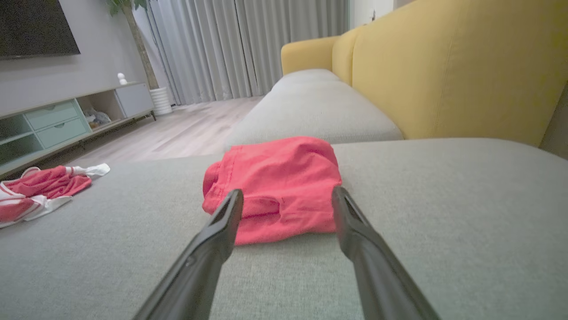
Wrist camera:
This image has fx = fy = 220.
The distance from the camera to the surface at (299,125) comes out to 0.68 m.
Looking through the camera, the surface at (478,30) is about 0.43 m away.
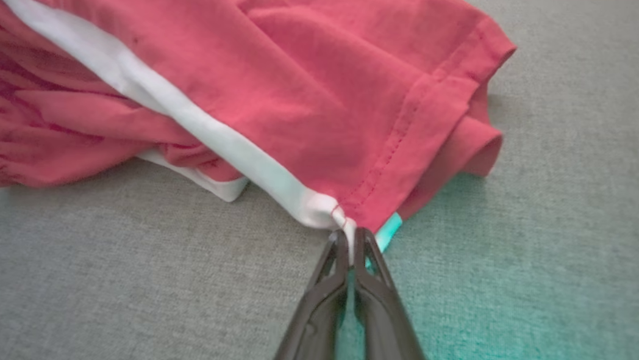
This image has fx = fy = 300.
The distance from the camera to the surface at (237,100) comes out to 0.11 m.
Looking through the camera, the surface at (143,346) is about 0.10 m away.
